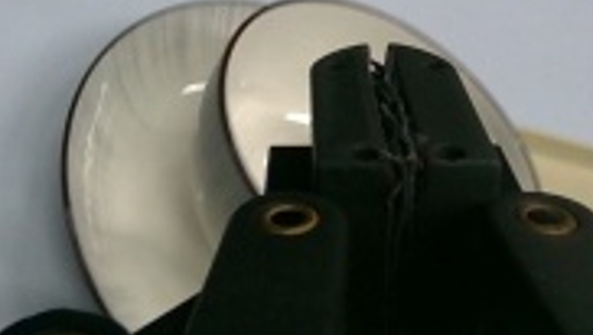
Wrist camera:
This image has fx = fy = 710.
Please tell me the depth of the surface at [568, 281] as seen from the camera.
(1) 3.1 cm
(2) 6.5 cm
(2) 6.5 cm

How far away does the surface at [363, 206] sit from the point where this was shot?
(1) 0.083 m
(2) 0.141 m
(1) 0.083 m

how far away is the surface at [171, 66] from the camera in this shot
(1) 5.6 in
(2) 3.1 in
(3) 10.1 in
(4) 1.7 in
(3) 10.1 in

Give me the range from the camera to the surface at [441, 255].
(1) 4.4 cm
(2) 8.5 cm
(2) 8.5 cm

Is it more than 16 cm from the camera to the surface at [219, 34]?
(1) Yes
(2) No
(1) Yes

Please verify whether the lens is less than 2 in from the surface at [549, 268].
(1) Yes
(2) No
(2) No

